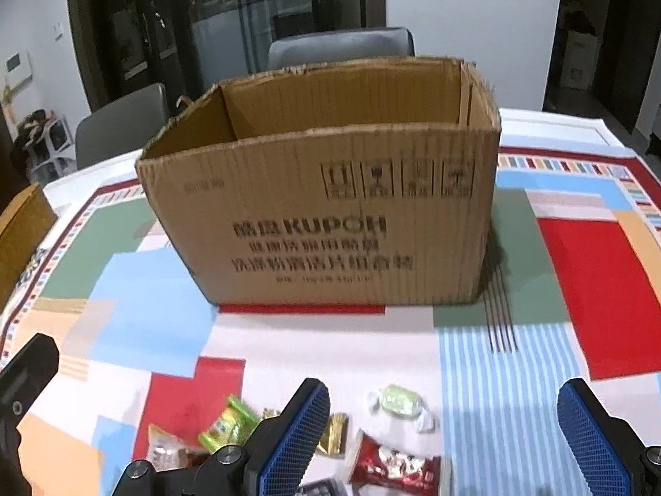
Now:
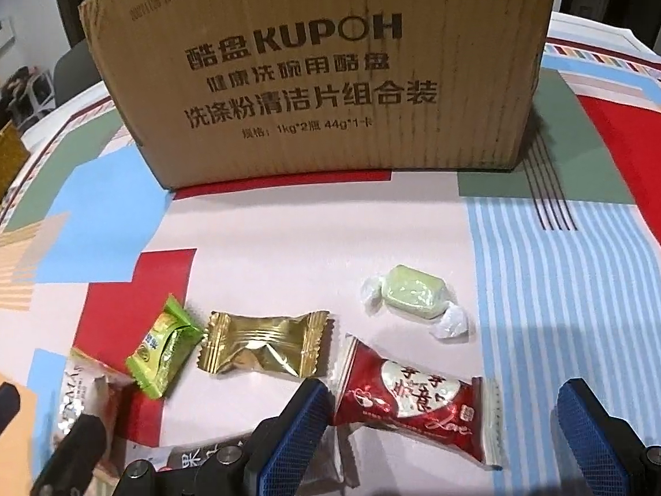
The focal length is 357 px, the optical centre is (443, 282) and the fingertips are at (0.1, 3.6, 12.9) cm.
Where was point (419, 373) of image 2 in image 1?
[401, 453]
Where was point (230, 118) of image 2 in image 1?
[267, 268]
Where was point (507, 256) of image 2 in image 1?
[463, 373]
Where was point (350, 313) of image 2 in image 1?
[359, 414]
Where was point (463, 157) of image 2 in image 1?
[436, 298]
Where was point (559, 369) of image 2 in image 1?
[495, 455]
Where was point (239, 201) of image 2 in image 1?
[274, 323]
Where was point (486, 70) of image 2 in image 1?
[446, 249]
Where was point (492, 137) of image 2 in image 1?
[455, 286]
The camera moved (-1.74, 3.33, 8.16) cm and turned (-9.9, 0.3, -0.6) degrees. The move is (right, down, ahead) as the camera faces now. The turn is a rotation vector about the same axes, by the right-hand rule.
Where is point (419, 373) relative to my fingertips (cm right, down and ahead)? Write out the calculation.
In image 1: (401, 453)
Lens distortion: too large to triangulate
Depth by eye ~ 11.9 cm
Right of the camera = (x - centre x) * depth / focal length = (419 - 443) * 11.9 / 357 = -0.8 cm
Down from the camera = (y - centre y) * depth / focal length = (373 - 282) * 11.9 / 357 = 3.0 cm
Offset = (right, down, depth) - fingertips = (-0.8, 3.0, 11.9) - (0.1, 3.6, 12.9) = (-0.9, -0.6, -1.0) cm
If I closed now, would that point be between the fingertips? yes
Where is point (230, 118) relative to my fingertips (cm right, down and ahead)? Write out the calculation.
In image 1: (267, 268)
Lens distortion: too large to triangulate
Depth by eye ~ 14.4 cm
Right of the camera ~ -10.9 cm
Down from the camera ~ -8.4 cm
Offset = (right, down, depth) - fingertips = (-10.9, -8.4, 14.4) - (0.1, 3.6, 12.9) = (-11.0, -12.0, 1.5) cm
If I closed now, would that point be between the fingertips? no
